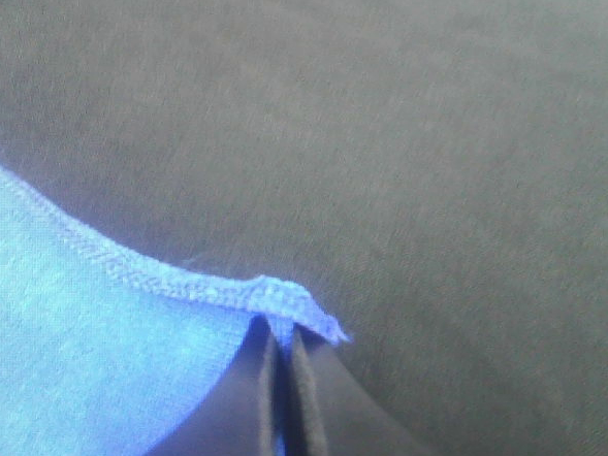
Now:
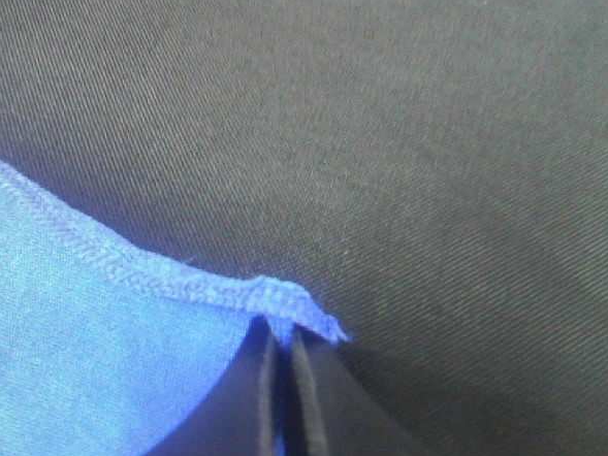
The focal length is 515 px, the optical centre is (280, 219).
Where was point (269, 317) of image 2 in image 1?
moved
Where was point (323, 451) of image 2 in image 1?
on the gripper
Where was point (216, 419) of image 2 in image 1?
on the gripper
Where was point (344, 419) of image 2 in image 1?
on the gripper
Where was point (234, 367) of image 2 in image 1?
on the gripper
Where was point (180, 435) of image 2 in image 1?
on the gripper
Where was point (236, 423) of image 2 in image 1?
on the gripper
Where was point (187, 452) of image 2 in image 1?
on the gripper
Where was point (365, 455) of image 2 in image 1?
on the gripper
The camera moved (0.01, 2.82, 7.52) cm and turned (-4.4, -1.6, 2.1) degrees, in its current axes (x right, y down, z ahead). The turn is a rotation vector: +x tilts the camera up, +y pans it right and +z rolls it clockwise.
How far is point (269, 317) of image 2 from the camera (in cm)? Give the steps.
Match in image 1: it moved, so can't triangulate
Depth by eye ≈ 11.4 cm
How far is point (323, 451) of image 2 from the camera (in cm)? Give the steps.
Match in image 1: it moves with the camera, so can't triangulate
Depth by eye ≈ 6.7 cm
